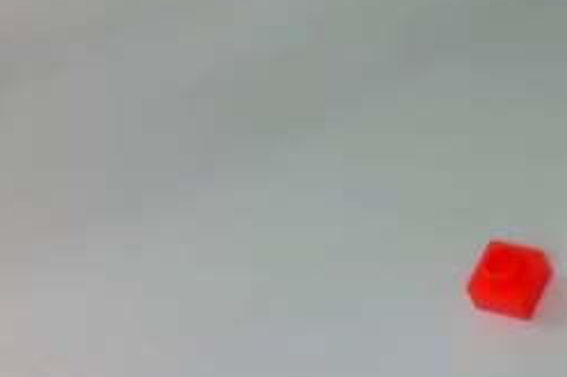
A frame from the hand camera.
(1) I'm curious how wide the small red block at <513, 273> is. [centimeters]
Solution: 1.7 centimeters
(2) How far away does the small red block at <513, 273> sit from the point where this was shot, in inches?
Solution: 13.6 inches
